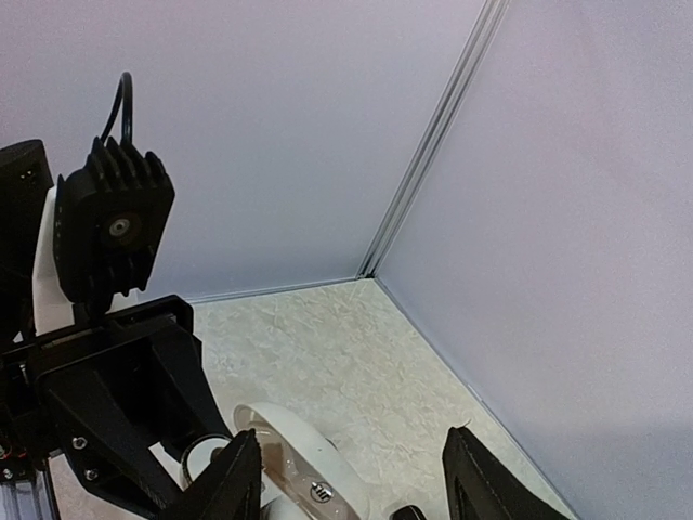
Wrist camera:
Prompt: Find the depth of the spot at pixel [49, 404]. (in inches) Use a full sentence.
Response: The spot at pixel [49, 404] is at a depth of 3.8 inches.

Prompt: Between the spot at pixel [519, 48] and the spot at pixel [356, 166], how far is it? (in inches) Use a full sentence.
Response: The vector from the spot at pixel [356, 166] to the spot at pixel [519, 48] has a length of 15.3 inches.

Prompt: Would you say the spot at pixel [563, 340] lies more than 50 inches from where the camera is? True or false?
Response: false

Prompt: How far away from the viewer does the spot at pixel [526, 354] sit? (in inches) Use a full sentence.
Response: The camera is separated from the spot at pixel [526, 354] by 23.7 inches.

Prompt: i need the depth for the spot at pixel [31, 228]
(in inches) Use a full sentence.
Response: The estimated depth of the spot at pixel [31, 228] from the camera is 5.4 inches.

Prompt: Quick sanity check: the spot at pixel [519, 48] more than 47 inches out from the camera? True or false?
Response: false

